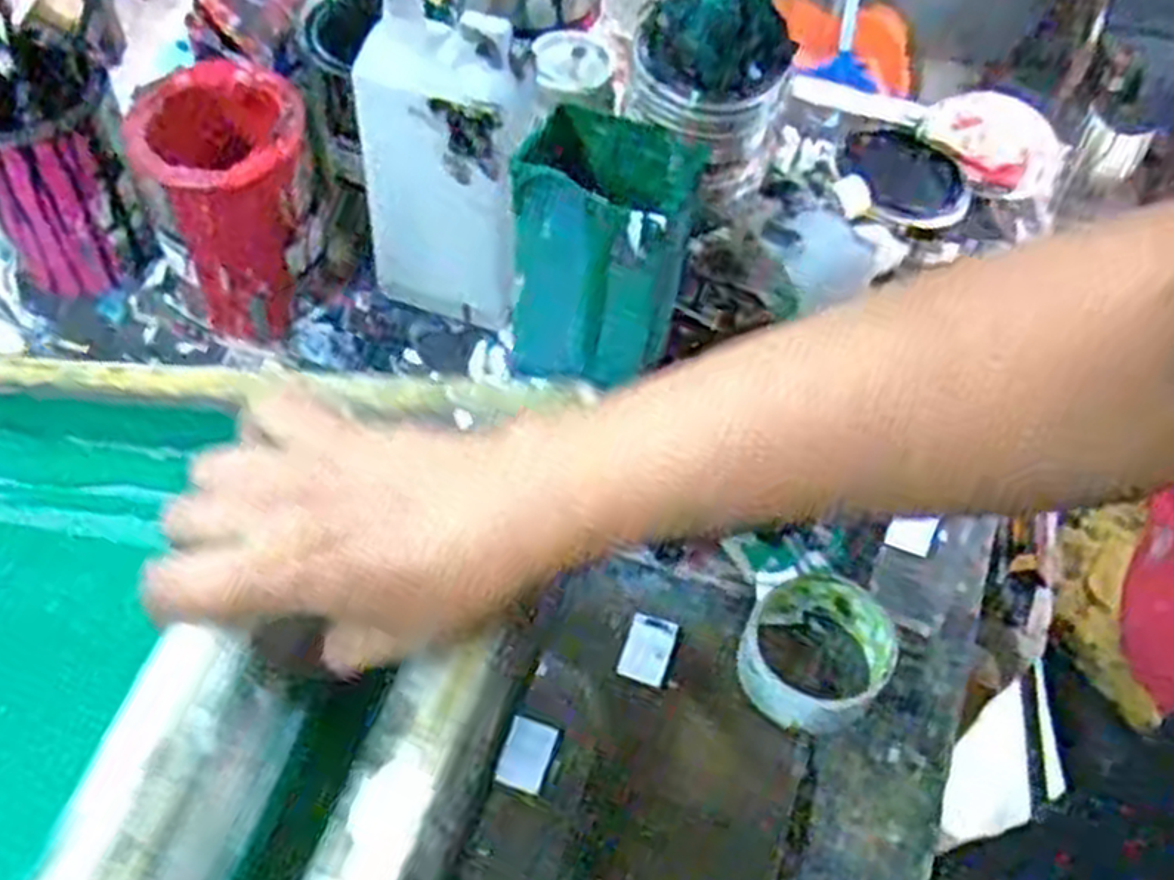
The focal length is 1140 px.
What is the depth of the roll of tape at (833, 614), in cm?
67.7
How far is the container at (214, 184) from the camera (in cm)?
75.1
